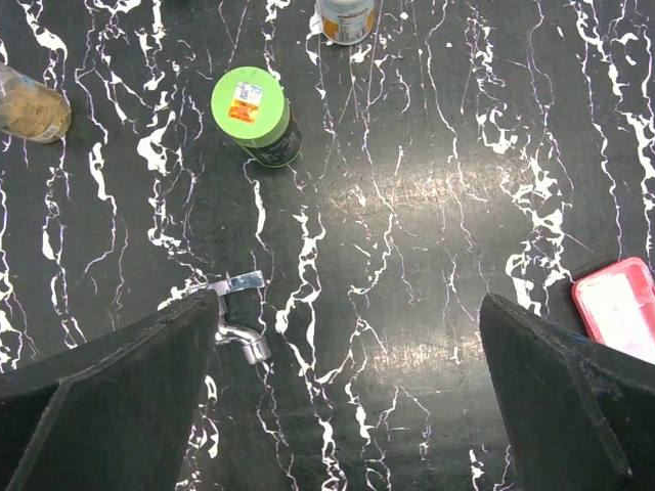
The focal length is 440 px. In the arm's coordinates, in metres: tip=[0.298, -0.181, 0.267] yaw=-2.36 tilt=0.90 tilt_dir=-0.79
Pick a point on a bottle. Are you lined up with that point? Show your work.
Bottle: at (2, 99)
Where the gripper would land if lowered straight down: (349, 276)
Offset right in the picture ≈ -0.259 m
Offset up in the picture ≈ 0.134 m
Picture right, in the arm's axes = (cos(yaw), sin(yaw)) = (cos(-2.36), sin(-2.36)) = (-0.710, -0.704)
Picture up, in the arm's axes = (-sin(yaw), cos(yaw)) = (0.704, -0.710)
Move = offset right × picture right + offset up × picture up = -0.259 × (-0.710, -0.704) + 0.134 × (0.704, -0.710) = (0.278, 0.087) m
New position = tip + move = (0.298, -0.181) + (0.278, 0.087) = (0.576, -0.094) m
Distance to move = √(0.278² + 0.087²) = 0.291 m
Lined up (within 0.02 m)? 0.291 ≥ 0.02, so no
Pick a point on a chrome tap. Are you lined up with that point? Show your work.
Chrome tap: at (246, 337)
Where the gripper would land if lowered straight down: (349, 276)
Offset right in the picture ≈ -0.090 m
Offset up in the picture ≈ -0.052 m
Picture right, in the arm's axes = (cos(yaw), sin(yaw)) = (cos(-2.36), sin(-2.36)) = (-0.710, -0.704)
Picture up, in the arm's axes = (-sin(yaw), cos(yaw)) = (0.704, -0.710)
Move = offset right × picture right + offset up × picture up = -0.090 × (-0.710, -0.704) + (-0.052) × (0.704, -0.710) = (0.027, 0.100) m
New position = tip + move = (0.298, -0.181) + (0.027, 0.100) = (0.325, -0.081) m
Distance to move = √(0.027² + 0.100²) = 0.104 m
Lined up (within 0.02 m)? 0.104 ≥ 0.02, so no
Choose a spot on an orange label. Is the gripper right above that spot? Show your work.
Orange label: at (243, 112)
Where the gripper would land if lowered straight down: (349, 276)
Offset right in the picture ≈ -0.070 m
Offset up in the picture ≈ 0.114 m
Picture right, in the arm's axes = (cos(yaw), sin(yaw)) = (cos(-2.36), sin(-2.36)) = (-0.710, -0.704)
Picture up, in the arm's axes = (-sin(yaw), cos(yaw)) = (0.704, -0.710)
Move = offset right × picture right + offset up × picture up = -0.070 × (-0.710, -0.704) + 0.114 × (0.704, -0.710) = (0.130, -0.032) m
New position = tip + move = (0.298, -0.181) + (0.130, -0.032) = (0.428, -0.213) m
Distance to move = √(0.130² + (-0.032)²) = 0.134 m
Lined up (within 0.02 m)? 0.134 ≥ 0.02, so no
